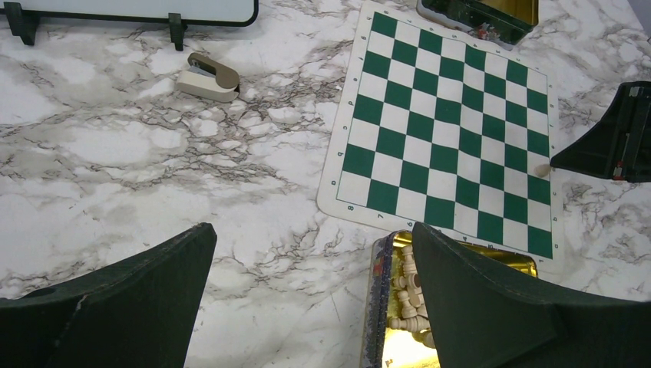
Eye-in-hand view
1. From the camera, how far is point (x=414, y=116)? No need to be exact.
44 cm
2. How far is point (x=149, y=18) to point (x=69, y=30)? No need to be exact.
9 cm
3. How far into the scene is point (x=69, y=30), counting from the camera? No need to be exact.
37 cm
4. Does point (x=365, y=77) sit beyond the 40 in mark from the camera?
no
